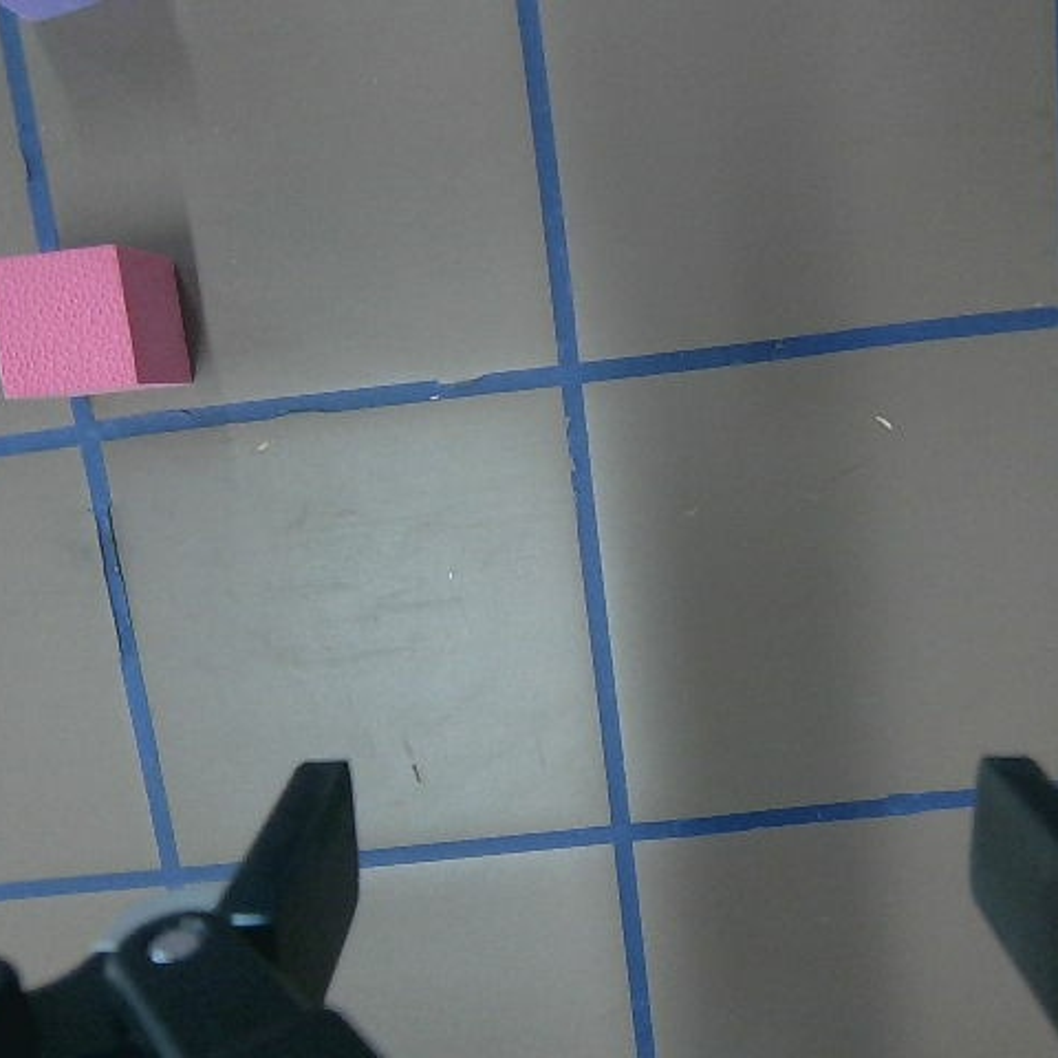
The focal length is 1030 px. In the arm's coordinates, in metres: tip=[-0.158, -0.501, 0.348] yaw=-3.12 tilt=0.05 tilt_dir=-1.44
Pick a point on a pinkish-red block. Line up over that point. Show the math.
Pinkish-red block: pixel (84, 322)
Where the gripper would land: (633, 493)
Gap right in the image ~ -0.235 m
Gap up in the image ~ 0.085 m
Image right, in the arm's axes = (cos(yaw), sin(yaw)) = (cos(-3.12), sin(-3.12)) = (-1.000, -0.022)
Image up, in the arm's axes = (-sin(yaw), cos(yaw)) = (0.022, -1.000)
Move = gap right * image right + gap up * image up = -0.235 * (-1.000, -0.022) + 0.085 * (0.022, -1.000) = (0.237, -0.080) m
Target = tip + move = (-0.158, -0.501) + (0.237, -0.080) = (0.079, -0.581) m
Length of the move = sqrt(0.237**2 + (-0.080)**2) = 0.250 m
Lined up already (within 0.02 m)? 0.250 >= 0.02, so no
